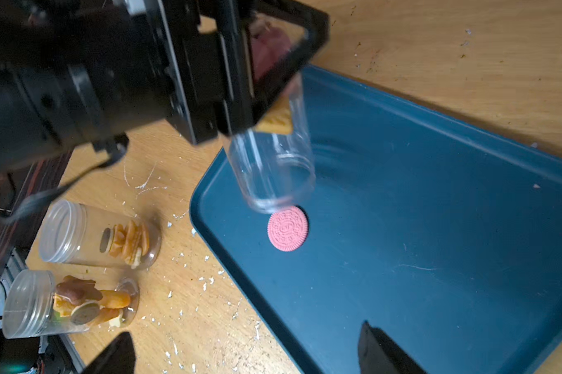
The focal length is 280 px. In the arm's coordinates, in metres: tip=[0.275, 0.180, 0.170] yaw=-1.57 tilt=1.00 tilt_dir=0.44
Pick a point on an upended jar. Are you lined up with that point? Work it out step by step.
Upended jar: pixel (88, 235)
Where the gripper would land if lowered straight down: (356, 328)
Offset right in the image: about -0.251 m
Offset up in the image: about 0.082 m
Image right, in the arm's axes = (cos(yaw), sin(yaw)) = (cos(-1.57), sin(-1.57)) = (0.001, -1.000)
Image up, in the arm's axes = (-sin(yaw), cos(yaw)) = (1.000, 0.001)
Move = offset right * image right + offset up * image up = -0.251 * (0.001, -1.000) + 0.082 * (1.000, 0.001) = (0.082, 0.251) m
New position = tip + move = (0.275, 0.180) + (0.082, 0.251) = (0.357, 0.431) m
Length of the move = sqrt(0.082^2 + 0.251^2) = 0.264 m
Lined up (within 0.02 m)? 0.264 >= 0.02, so no
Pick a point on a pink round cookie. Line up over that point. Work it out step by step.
Pink round cookie: pixel (289, 228)
Where the gripper would land if lowered straight down: (356, 328)
Offset right in the image: about -0.050 m
Offset up in the image: about 0.081 m
Image right, in the arm's axes = (cos(yaw), sin(yaw)) = (cos(-1.57), sin(-1.57)) = (0.001, -1.000)
Image up, in the arm's axes = (-sin(yaw), cos(yaw)) = (1.000, 0.001)
Move = offset right * image right + offset up * image up = -0.050 * (0.001, -1.000) + 0.081 * (1.000, 0.001) = (0.081, 0.050) m
New position = tip + move = (0.275, 0.180) + (0.081, 0.050) = (0.356, 0.230) m
Length of the move = sqrt(0.081^2 + 0.050^2) = 0.095 m
Lined up to begin with (within 0.02 m)? 0.095 >= 0.02, so no
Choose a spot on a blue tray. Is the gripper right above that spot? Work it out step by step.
Blue tray: pixel (468, 243)
Where the gripper would land if lowered straight down: (356, 328)
Offset right in the image: about 0.083 m
Offset up in the image: about 0.053 m
Image right, in the arm's axes = (cos(yaw), sin(yaw)) = (cos(-1.57), sin(-1.57)) = (0.001, -1.000)
Image up, in the arm's axes = (-sin(yaw), cos(yaw)) = (1.000, 0.001)
Move = offset right * image right + offset up * image up = 0.083 * (0.001, -1.000) + 0.053 * (1.000, 0.001) = (0.053, -0.083) m
New position = tip + move = (0.275, 0.180) + (0.053, -0.083) = (0.328, 0.097) m
Length of the move = sqrt(0.053^2 + (-0.083)^2) = 0.098 m
Lined up (within 0.02 m)? 0.098 >= 0.02, so no
